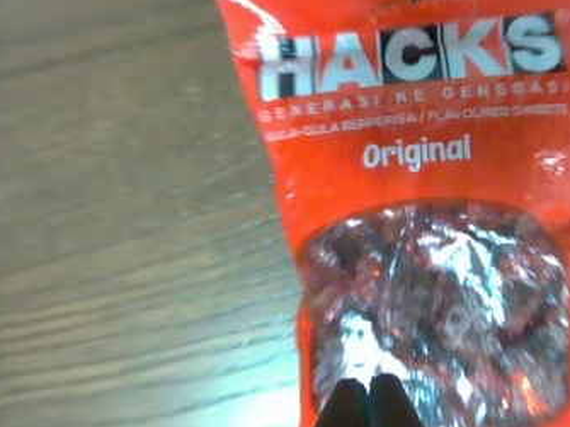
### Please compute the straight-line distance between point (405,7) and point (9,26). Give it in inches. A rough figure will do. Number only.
6

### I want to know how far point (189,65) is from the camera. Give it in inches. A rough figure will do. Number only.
8

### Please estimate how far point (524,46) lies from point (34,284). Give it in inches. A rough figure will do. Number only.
7

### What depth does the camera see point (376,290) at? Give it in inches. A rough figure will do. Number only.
6

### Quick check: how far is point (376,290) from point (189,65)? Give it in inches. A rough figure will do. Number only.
4

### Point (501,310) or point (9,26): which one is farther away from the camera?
point (9,26)

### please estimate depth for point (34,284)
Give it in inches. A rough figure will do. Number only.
9

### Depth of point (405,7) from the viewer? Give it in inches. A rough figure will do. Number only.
6

